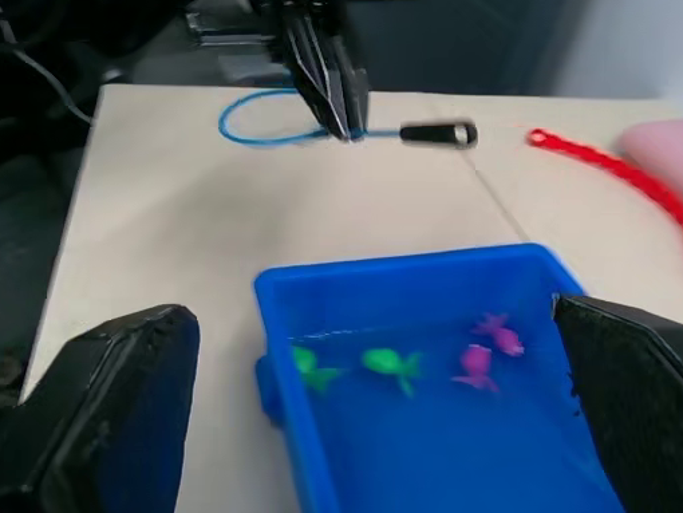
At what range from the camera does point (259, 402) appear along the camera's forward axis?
31.3cm

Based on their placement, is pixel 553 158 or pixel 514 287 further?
pixel 553 158

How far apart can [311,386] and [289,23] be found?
198 mm

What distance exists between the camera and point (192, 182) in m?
0.49

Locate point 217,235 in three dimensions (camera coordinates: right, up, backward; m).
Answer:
(-0.104, 0.018, -0.442)

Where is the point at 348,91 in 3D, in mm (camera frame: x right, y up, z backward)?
(4, 78, -250)

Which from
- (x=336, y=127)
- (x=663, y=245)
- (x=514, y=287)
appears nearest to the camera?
(x=336, y=127)

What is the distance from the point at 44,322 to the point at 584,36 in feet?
3.16

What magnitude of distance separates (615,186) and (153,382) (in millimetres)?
617

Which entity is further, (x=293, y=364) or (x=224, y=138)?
(x=224, y=138)

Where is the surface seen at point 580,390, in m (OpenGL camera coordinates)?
(0.041, -0.023, -0.088)

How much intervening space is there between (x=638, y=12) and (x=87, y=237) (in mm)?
872

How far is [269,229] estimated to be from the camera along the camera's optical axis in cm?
45.2

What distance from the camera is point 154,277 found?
0.40m

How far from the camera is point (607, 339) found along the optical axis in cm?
7.9

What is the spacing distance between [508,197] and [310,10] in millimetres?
344

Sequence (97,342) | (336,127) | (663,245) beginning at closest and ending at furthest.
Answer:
(97,342) < (336,127) < (663,245)

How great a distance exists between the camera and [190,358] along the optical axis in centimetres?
9.3

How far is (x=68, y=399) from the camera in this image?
6.0 centimetres

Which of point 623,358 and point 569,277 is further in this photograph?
point 569,277

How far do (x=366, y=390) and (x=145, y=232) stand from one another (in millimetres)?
237

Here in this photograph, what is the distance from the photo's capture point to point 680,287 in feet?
1.51

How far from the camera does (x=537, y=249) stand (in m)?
0.34
